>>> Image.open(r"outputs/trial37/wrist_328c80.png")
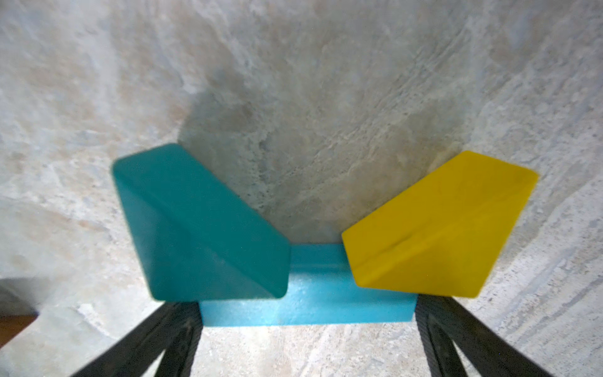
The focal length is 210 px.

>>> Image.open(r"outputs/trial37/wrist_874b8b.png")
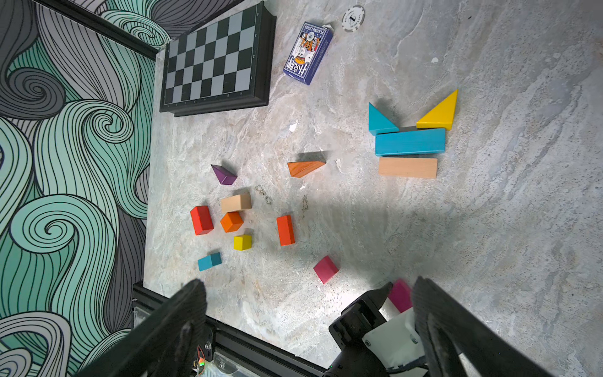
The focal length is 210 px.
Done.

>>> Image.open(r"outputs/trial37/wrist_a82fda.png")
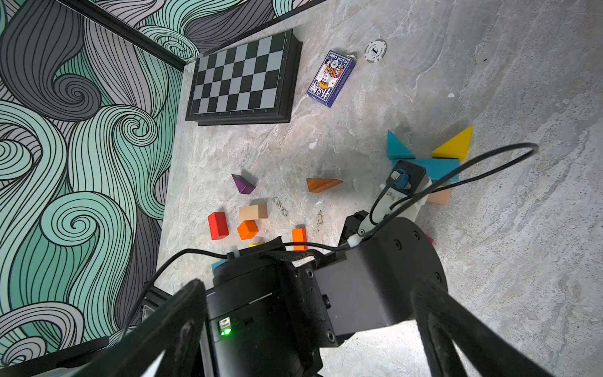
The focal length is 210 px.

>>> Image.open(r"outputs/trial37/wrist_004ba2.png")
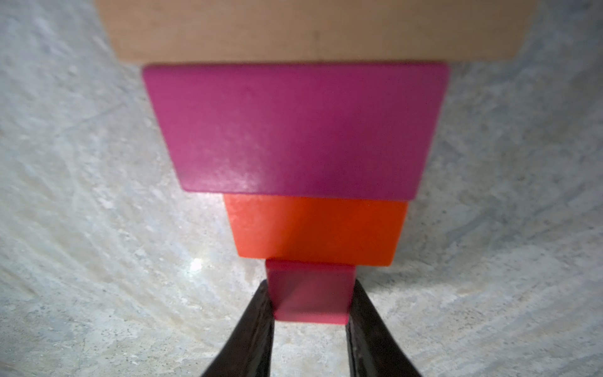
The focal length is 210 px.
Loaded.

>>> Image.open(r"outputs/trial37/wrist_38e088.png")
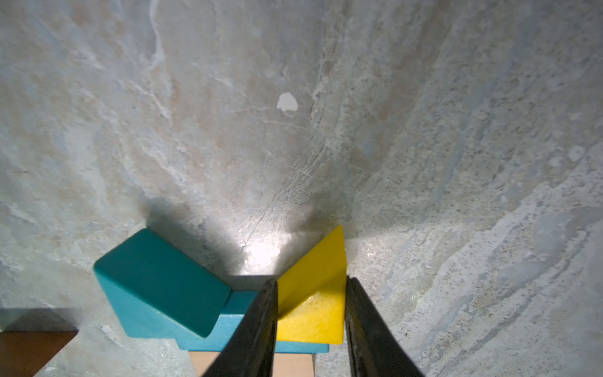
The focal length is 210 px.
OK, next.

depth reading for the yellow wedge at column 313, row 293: 0.085 meters
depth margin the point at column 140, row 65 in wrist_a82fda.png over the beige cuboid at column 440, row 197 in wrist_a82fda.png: 0.377 meters
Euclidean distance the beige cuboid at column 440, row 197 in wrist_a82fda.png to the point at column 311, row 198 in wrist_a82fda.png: 0.216 meters
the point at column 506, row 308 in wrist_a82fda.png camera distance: 0.262 meters
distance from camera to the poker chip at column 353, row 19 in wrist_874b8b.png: 0.365 meters
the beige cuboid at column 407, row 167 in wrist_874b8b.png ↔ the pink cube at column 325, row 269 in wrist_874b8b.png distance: 0.192 meters
